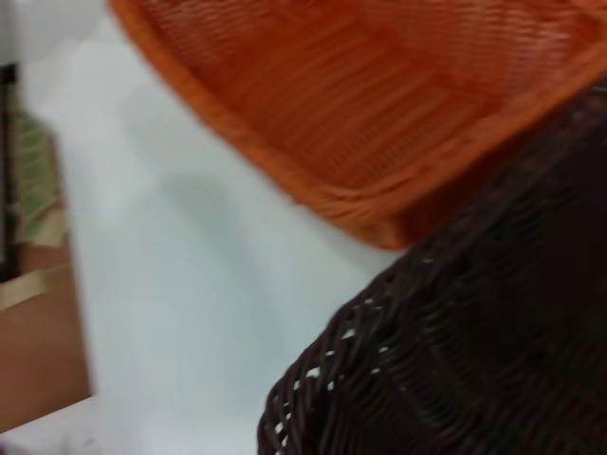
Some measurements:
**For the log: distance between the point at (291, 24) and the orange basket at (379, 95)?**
approx 10.8 centimeters

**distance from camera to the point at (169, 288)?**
Estimated at 34.7 centimeters.

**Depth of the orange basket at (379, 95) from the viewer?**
Looks like 39.7 centimeters.

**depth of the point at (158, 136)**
The camera is 43.0 centimeters from the point at (158, 136).

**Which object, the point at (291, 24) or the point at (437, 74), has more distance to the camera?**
The point at (291, 24), it's more distant.

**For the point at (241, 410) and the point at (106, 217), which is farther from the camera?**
It would be the point at (106, 217).

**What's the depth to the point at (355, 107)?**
I'd say 39.4 centimeters.

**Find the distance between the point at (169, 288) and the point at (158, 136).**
About 13.7 centimeters, straight-line.

